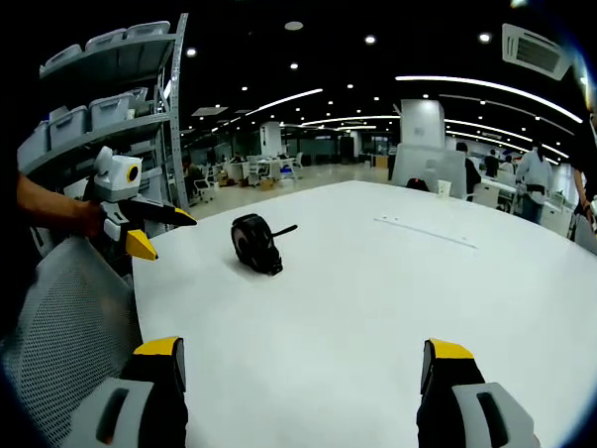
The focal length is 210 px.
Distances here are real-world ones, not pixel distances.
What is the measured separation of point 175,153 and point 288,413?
1127mm

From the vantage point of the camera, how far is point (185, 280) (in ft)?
1.033

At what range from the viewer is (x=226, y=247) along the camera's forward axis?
0.432 m

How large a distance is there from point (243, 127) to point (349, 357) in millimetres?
6305

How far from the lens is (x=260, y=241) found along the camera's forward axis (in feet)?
1.052

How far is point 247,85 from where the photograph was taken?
3742mm

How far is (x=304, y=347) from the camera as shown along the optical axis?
0.190 meters

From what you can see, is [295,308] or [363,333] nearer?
[363,333]

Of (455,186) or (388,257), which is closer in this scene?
(388,257)

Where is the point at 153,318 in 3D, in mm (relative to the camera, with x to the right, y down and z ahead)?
(-208, 130, 224)

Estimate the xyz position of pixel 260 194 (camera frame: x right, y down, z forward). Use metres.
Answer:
(-0.740, -0.578, 4.066)

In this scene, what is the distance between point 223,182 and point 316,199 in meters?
4.927

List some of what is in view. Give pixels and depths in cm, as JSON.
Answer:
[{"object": "tape measure", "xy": [255, 243], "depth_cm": 32.1}]

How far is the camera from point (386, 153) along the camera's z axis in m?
5.218

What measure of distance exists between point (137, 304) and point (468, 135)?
23.150 ft

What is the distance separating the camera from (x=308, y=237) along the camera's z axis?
448 mm

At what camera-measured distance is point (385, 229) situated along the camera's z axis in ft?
1.535

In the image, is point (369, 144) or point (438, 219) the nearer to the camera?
point (438, 219)
